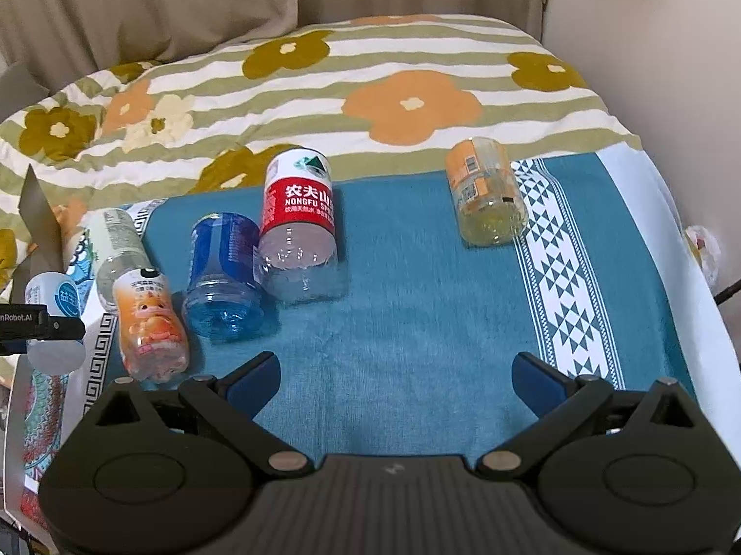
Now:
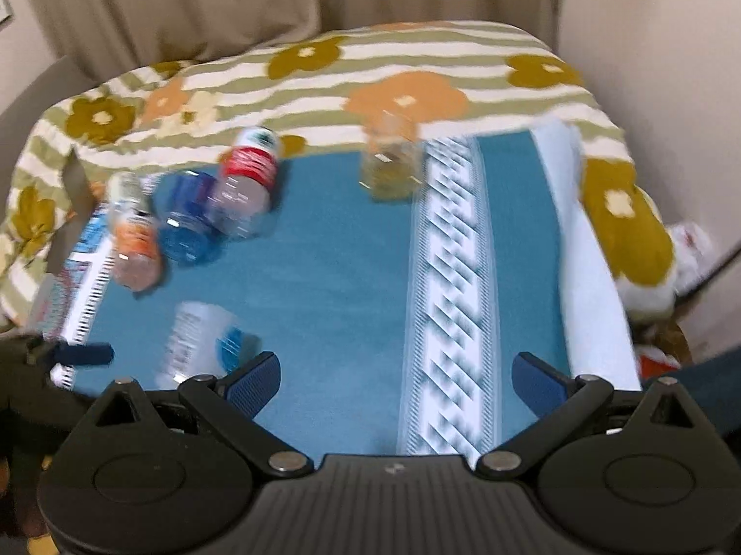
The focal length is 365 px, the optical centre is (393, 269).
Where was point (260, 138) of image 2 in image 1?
[310, 165]
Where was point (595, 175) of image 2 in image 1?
hidden
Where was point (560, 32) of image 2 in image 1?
[547, 28]
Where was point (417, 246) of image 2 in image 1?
[531, 302]
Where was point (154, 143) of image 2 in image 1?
[122, 158]
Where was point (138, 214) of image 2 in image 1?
[142, 274]
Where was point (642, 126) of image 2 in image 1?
[646, 128]
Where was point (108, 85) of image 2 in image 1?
[64, 92]
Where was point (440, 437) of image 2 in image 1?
hidden
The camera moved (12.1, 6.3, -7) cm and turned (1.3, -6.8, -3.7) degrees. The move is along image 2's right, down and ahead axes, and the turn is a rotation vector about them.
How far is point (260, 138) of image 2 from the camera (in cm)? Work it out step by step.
Same point in image 1: (310, 165)
Lens distortion: too large to triangulate
Depth by eye ≈ 37.6 cm
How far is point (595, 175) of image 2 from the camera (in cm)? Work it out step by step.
Same point in image 1: hidden, so can't triangulate
Depth by eye ≈ 49.6 cm
